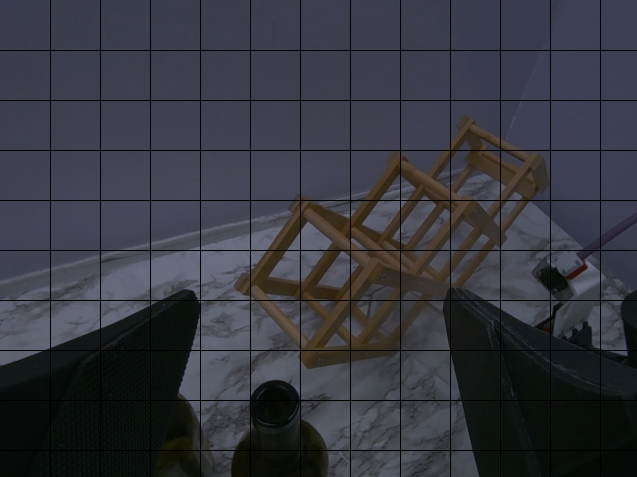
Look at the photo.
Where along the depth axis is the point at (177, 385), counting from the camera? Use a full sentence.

The distance from the camera to the point at (177, 385) is 5.2 inches.

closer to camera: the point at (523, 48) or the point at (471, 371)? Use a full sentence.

Weighing the point at (523, 48) against the point at (471, 371) for camera distance, the nearer is the point at (471, 371).

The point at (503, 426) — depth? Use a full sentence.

The camera sees the point at (503, 426) at a depth of 3.8 inches.

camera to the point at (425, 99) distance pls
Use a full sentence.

Along the camera's viewing axis, the point at (425, 99) is 30.3 inches out.

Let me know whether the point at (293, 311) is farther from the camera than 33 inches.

No

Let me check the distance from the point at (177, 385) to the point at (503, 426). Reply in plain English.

Straight-line distance, the point at (177, 385) to the point at (503, 426): 3.6 inches.

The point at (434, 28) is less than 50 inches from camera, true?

Yes

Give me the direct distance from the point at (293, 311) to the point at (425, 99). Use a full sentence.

The estimated distance from the point at (425, 99) to the point at (293, 311) is 17.6 inches.

